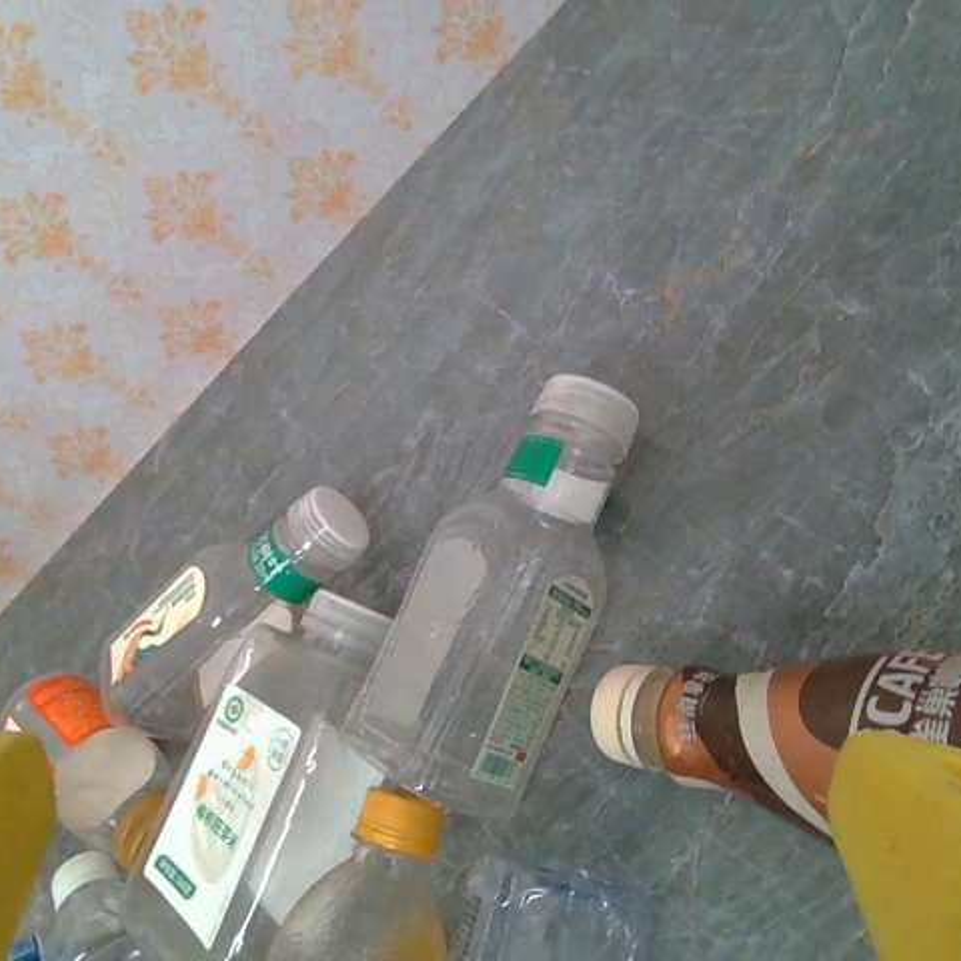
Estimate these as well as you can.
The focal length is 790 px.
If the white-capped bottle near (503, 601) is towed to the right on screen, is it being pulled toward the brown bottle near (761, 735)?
Yes.

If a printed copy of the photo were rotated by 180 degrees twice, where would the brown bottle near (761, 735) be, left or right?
Right.

